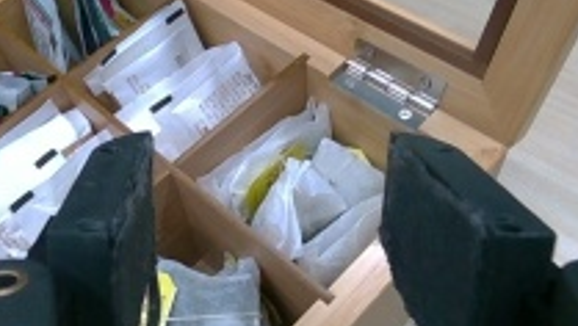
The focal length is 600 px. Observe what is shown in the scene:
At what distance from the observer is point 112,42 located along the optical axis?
24.5cm

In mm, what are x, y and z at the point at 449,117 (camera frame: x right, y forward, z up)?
(55, 215, 16)

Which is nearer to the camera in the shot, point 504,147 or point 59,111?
point 504,147

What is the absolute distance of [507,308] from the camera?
0.250 feet

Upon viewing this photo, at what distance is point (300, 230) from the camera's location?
0.654ft

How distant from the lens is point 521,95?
199 millimetres

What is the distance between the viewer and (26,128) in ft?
0.753

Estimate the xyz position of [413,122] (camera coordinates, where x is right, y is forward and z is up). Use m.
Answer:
(0.043, 0.216, 0.014)

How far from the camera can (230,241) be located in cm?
20.4

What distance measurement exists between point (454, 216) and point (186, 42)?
20.5cm

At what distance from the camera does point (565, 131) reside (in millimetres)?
303

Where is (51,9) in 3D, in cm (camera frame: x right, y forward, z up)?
(-10.2, 24.6, 6.6)

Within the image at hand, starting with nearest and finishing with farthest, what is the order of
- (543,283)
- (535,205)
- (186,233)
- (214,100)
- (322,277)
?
(543,283), (322,277), (186,233), (214,100), (535,205)

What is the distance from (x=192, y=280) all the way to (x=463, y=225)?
13.1cm

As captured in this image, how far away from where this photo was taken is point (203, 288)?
192mm

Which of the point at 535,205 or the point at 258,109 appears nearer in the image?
the point at 258,109

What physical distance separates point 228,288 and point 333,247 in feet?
0.120

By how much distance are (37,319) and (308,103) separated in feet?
0.631

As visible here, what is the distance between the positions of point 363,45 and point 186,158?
0.260 ft

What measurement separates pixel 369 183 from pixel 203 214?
0.212 ft

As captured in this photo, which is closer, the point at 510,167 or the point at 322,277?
the point at 322,277

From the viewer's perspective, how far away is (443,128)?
0.698 ft

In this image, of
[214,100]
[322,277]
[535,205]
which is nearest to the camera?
[322,277]
